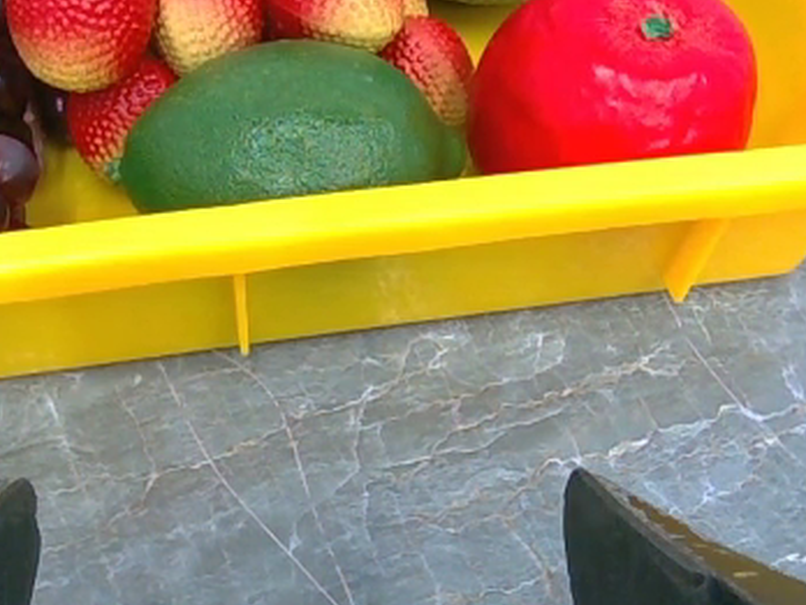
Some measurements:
<question>gripper left or right of the yellow tray at column 96, row 286?</question>
<answer>right</answer>
<question>Will moving the gripper forward by 1 inch overshoot the yellow tray at column 96, row 286 at the fingertips? Return a boolean.</question>
<answer>false</answer>
